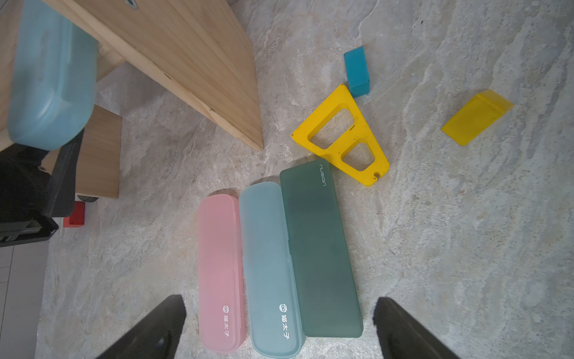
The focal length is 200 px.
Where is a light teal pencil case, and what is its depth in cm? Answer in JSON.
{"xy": [278, 337], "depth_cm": 27.6}
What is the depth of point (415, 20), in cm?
26.3
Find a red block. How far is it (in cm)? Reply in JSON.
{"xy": [76, 223], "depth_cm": 50.2}
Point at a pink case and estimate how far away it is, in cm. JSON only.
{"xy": [220, 263], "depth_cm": 32.4}
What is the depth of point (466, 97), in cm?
23.0
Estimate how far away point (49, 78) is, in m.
0.12
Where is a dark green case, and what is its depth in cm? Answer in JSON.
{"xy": [317, 246], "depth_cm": 25.5}
